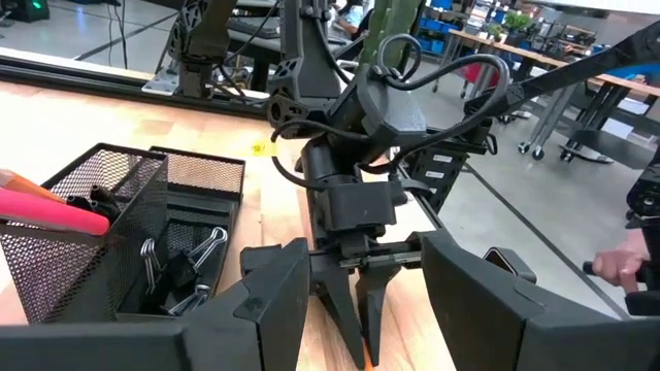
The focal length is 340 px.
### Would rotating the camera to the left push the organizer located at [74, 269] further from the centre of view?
No.

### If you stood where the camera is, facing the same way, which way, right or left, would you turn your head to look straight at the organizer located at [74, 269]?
Left.

